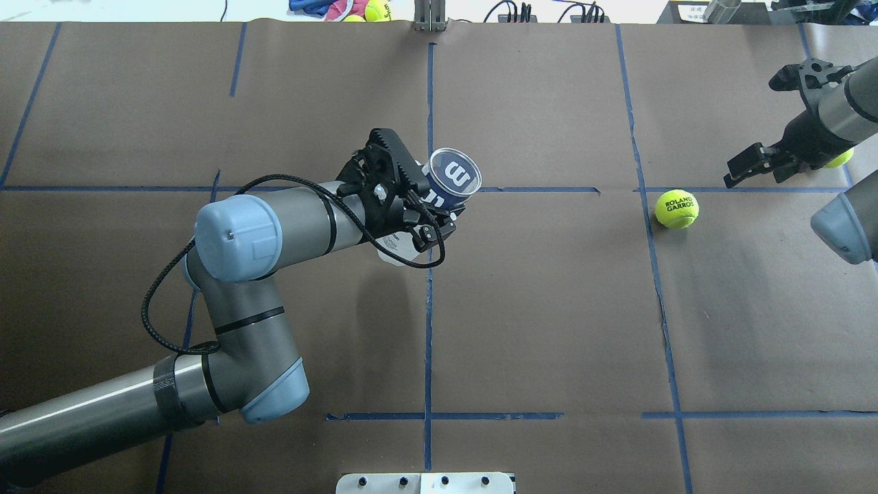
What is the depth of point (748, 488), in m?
0.726
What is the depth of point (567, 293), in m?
0.827
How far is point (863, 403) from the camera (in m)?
0.768
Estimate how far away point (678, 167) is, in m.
0.920
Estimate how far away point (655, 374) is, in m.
0.785
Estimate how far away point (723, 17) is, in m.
1.077
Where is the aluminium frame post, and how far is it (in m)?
(430, 15), 0.992 m
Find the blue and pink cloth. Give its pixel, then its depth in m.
(333, 9), 1.168 m
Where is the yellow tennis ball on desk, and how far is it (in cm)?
(374, 10), 111.6 cm
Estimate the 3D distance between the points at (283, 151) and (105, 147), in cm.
34.4
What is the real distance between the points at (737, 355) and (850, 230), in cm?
32.1
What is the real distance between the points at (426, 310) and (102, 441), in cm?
47.0
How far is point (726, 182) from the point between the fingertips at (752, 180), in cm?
5.7
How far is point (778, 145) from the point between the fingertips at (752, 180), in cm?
11.1
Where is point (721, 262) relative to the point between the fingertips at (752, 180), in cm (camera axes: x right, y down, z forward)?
-0.6, 13.6, 7.6
